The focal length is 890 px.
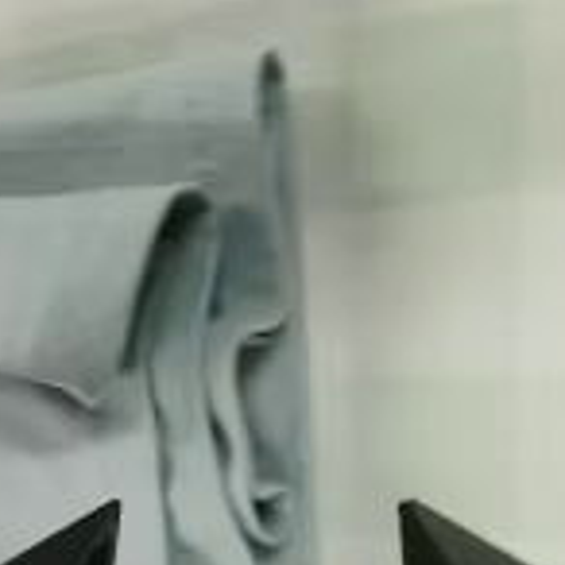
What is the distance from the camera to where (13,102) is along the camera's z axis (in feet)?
0.738

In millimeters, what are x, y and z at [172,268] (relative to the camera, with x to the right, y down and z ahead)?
(-27, -3, 217)

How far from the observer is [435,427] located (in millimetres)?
208

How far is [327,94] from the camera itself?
204mm

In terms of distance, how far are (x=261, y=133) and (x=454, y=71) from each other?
45mm

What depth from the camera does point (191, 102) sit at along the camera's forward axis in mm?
211

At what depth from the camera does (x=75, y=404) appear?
230 mm

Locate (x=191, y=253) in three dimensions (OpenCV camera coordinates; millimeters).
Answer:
(-22, -7, 215)

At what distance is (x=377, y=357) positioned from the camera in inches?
8.23

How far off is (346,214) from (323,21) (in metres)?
0.043

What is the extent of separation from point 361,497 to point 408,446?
18 mm

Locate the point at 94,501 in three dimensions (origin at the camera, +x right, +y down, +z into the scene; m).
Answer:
(-0.051, 0.059, 0.234)

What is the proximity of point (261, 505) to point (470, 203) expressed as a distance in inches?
3.52

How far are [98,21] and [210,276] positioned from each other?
0.220ft

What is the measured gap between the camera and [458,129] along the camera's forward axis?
196 mm

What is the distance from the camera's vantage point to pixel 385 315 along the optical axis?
8.15 inches

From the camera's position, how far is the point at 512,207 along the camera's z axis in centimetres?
19.6

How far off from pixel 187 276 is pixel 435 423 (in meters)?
0.069
